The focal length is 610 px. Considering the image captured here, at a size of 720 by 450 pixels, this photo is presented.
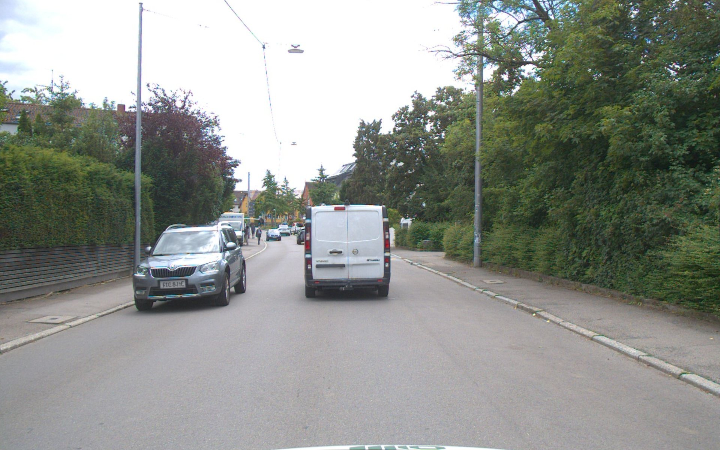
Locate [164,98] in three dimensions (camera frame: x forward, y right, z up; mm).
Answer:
(23872, -7942, 4599)

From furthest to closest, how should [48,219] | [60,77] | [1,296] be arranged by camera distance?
1. [60,77]
2. [48,219]
3. [1,296]

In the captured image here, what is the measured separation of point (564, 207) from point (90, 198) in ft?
37.9

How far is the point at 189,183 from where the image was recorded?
24.3 m

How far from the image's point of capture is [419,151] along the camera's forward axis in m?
43.3

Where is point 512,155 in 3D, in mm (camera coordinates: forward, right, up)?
(20587, 4967, 2127)

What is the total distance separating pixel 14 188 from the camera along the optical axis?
38.4ft

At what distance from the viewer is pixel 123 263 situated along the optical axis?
1813 cm

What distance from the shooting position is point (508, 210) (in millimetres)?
19609

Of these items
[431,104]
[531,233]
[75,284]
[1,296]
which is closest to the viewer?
[1,296]

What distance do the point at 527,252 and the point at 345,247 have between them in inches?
316

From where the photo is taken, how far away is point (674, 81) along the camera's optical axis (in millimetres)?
11503

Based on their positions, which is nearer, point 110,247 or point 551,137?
point 551,137

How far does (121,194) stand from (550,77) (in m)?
12.5

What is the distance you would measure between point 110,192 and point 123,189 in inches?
74.5

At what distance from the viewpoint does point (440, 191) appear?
128 feet

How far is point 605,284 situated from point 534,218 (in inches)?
235

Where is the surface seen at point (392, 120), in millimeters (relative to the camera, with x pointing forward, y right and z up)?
(44723, 1983, 7136)

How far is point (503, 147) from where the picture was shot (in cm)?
2090

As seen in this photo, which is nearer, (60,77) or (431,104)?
(60,77)

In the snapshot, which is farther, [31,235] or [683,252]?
[31,235]

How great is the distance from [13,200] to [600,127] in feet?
38.4

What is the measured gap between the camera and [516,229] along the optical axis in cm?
1973
